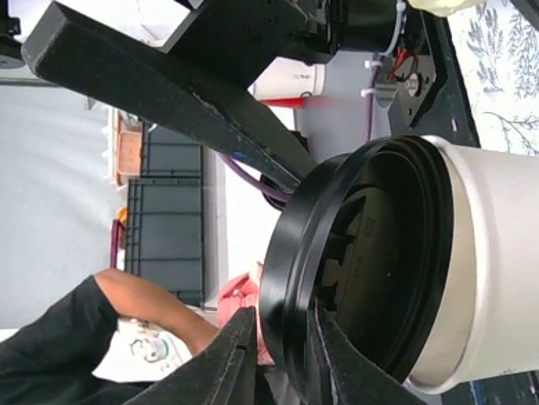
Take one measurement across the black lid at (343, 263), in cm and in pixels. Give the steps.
Physical span ≈ 5.0 cm
Endpoints: (268, 250), (444, 281)
Span in the image = √((444 - 268)² + (281 - 250)²) = 179 px
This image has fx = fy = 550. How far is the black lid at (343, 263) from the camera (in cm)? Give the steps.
Distance from the camera = focal length · physical span / span in the image = 550 · 5.0 / 179 = 15.4 cm
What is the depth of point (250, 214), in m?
2.438
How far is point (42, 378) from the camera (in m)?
1.147
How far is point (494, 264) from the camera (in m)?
0.150
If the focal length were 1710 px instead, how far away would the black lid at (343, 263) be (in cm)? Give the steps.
Distance from the camera = focal length · physical span / span in the image = 1710 · 5.0 / 179 = 47.8 cm
